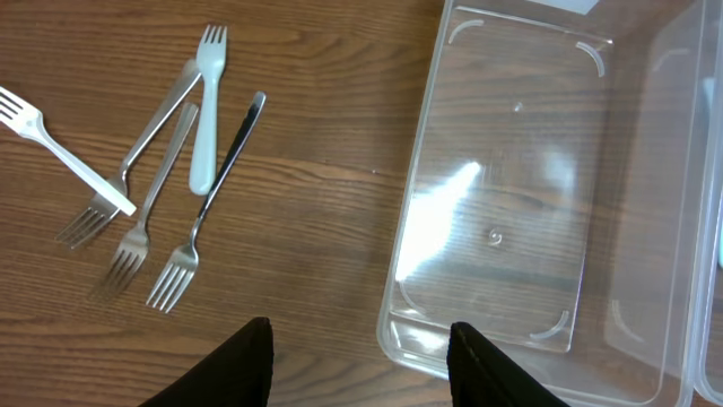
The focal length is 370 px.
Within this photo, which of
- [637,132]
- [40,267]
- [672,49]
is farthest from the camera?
[637,132]

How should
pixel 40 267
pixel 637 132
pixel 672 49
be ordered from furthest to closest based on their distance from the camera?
pixel 637 132
pixel 40 267
pixel 672 49

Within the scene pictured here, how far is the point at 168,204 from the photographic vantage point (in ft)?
1.034

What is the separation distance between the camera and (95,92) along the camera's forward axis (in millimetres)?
327

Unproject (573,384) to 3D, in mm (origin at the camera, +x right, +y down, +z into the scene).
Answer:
(171, 147, 295)

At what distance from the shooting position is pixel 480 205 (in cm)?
32.0

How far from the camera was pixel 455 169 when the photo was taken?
0.324 metres

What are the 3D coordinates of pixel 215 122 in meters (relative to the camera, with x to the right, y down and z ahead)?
(-0.131, -0.072, 0.324)

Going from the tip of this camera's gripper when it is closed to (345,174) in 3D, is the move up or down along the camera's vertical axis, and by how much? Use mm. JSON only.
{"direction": "up", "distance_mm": 60}

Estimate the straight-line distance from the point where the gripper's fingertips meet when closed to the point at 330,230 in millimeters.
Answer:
221

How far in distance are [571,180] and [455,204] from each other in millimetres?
106

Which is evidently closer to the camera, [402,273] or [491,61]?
[402,273]

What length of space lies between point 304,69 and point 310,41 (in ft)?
0.093

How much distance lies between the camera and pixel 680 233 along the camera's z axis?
24.0 cm

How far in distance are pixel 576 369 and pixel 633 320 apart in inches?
2.56

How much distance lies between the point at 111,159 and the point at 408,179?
261 mm

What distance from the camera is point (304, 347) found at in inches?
11.86

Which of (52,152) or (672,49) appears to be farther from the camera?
(52,152)

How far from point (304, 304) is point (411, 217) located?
11.7 cm

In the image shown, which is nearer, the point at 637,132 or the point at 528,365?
the point at 528,365

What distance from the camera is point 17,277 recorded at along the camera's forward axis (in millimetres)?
304

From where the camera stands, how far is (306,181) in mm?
320

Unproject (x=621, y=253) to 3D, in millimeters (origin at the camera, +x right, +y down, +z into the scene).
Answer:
(225, 43, 316)

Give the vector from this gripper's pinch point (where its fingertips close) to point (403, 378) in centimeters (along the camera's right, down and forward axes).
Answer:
(3.5, 10.8, 20.4)

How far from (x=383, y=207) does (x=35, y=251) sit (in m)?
0.298

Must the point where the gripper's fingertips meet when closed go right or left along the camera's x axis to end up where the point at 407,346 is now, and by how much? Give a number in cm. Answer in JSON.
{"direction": "right", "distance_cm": 3.7}

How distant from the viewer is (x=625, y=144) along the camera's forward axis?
330mm
